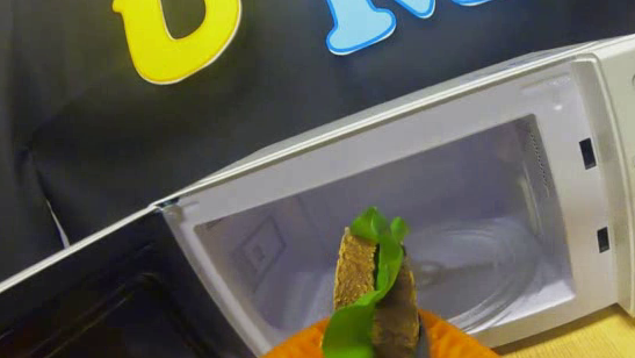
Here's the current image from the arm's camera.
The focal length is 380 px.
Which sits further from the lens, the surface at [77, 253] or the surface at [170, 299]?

The surface at [170, 299].

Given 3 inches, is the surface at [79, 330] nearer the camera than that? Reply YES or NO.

NO.

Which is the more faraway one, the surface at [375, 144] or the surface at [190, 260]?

The surface at [190, 260].

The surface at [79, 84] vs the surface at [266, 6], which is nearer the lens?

The surface at [266, 6].

